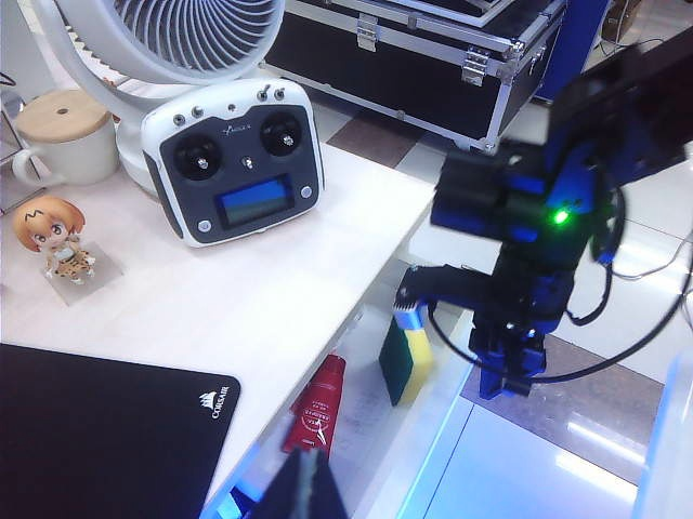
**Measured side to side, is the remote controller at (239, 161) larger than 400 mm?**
Nope.

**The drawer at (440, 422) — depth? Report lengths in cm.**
46.0

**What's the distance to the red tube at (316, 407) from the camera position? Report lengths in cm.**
57.6

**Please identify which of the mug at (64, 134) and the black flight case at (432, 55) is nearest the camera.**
mug

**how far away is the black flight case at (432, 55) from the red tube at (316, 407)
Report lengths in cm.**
143.3

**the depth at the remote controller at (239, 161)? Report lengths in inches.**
19.7

